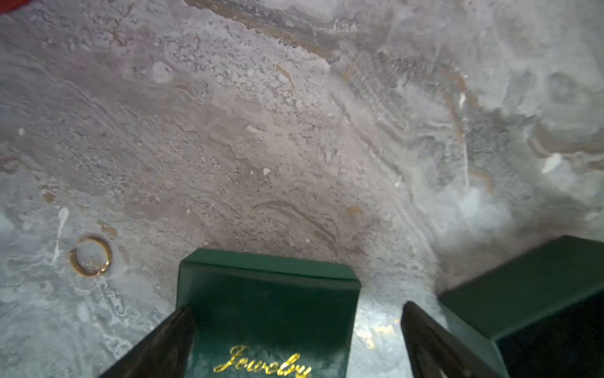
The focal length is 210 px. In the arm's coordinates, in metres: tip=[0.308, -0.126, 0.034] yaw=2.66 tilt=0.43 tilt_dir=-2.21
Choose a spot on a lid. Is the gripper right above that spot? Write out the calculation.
Lid: at (267, 304)
Going straight down, the gripper lands at: (296, 313)
Gap right in the image ≈ -0.012 m
Gap up in the image ≈ 0.006 m
Image right, in the arm's axes = (cos(yaw), sin(yaw)) = (cos(2.66), sin(2.66)) = (-0.886, 0.463)
Image up, in the arm's axes = (-sin(yaw), cos(yaw)) = (-0.463, -0.886)
Move = gap right · image right + gap up · image up = -0.012 · (-0.886, 0.463) + 0.006 · (-0.463, -0.886) = (0.008, -0.011) m
Goal = tip + move = (0.308, -0.126) + (0.008, -0.011) = (0.316, -0.137) m
Length of the move = √(0.008² + (-0.011)²) = 0.014 m
Lined up (within 0.02 m)? 0.014 < 0.02, so yes
